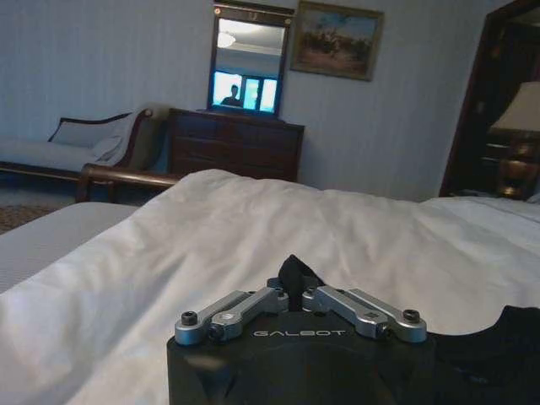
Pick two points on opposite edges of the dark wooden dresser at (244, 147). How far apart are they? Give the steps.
Actual size ≈ 110.7 cm
Edge pixels: (170, 141), (299, 152)
Apparent size = sqrt((299 - 170)^2 + (152 - 141)^2) = 129 px
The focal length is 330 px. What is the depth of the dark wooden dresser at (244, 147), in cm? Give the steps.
Depth = focal length * actual size / apparent size = 330 * 110.7 / 129 = 283.2 cm
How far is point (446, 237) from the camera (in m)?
0.969
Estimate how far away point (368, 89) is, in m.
3.246
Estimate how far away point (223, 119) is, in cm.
280.8
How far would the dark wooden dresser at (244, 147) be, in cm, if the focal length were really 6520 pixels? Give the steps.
Depth = focal length * actual size / apparent size = 6520 * 110.7 / 129 = 5595.1 cm
